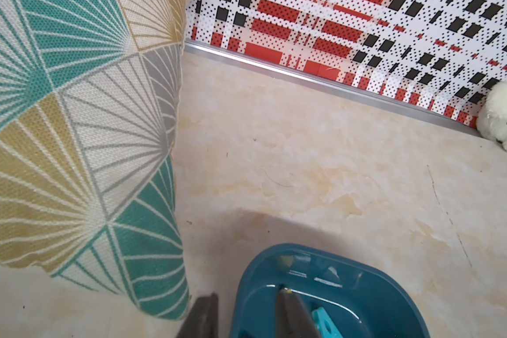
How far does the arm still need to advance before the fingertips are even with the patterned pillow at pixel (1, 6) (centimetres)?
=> approx. 13.0 centimeters
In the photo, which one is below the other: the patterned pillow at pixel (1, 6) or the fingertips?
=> the fingertips
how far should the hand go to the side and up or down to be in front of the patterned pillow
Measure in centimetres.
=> 14.5 centimeters left / 7.6 centimeters up
